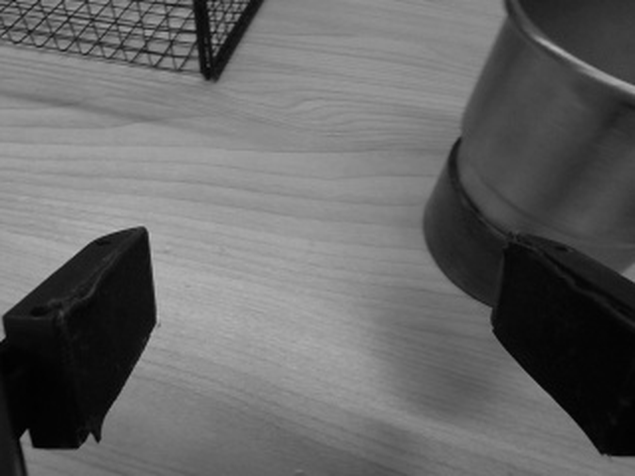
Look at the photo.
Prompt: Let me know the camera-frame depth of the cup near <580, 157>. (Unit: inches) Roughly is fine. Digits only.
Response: 4

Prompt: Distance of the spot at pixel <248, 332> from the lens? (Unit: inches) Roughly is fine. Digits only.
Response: 5

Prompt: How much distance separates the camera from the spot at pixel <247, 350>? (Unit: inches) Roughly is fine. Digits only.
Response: 5

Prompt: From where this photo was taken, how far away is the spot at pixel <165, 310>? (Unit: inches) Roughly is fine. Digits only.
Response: 6

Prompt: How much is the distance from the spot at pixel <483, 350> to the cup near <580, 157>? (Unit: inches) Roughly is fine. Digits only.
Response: 3

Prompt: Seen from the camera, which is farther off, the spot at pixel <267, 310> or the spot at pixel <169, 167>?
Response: spot at pixel <169, 167>

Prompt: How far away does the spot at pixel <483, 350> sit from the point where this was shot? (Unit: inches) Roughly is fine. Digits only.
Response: 6

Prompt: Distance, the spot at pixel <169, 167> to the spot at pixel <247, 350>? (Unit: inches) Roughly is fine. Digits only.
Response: 3

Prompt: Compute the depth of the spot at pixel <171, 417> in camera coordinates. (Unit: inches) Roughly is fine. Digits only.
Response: 5

